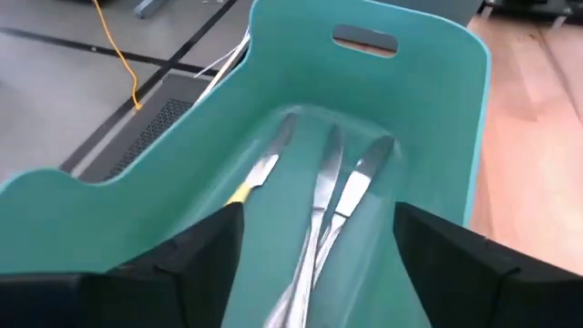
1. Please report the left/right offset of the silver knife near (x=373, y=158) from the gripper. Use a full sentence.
With respect to the gripper tips, the lateral displacement of the silver knife near (x=373, y=158) is 7 cm right.
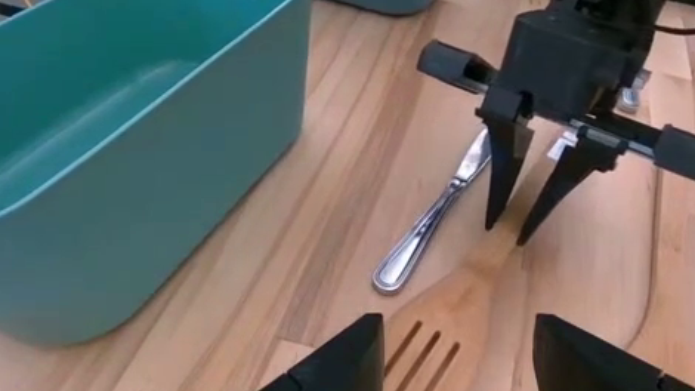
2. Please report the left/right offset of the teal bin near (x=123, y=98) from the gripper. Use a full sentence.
With respect to the gripper tips, the lateral displacement of the teal bin near (x=123, y=98) is 24 cm left.
